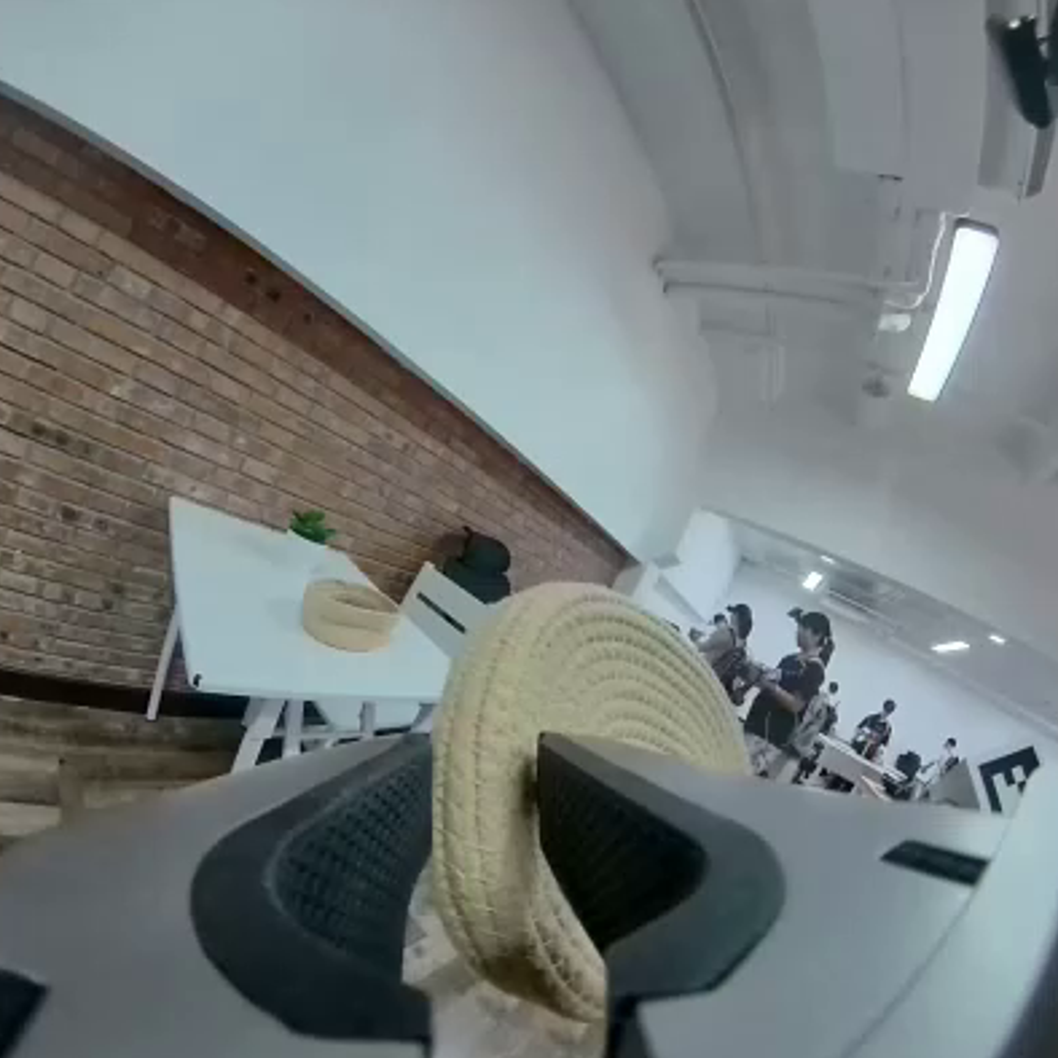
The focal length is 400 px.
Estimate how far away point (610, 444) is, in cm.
220.0
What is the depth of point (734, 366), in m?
2.731
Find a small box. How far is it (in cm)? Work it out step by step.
Location: (347, 618)
Edge pixels: (304, 612), (398, 621)
Size in the image = √((398 - 304)² + (621 - 612)²) = 94 px
True size ≈ 18.7 cm
Distance = focal length × true size / size in the image = 400 × 18.7 / 94 = 79.6 cm
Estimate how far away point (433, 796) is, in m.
0.102
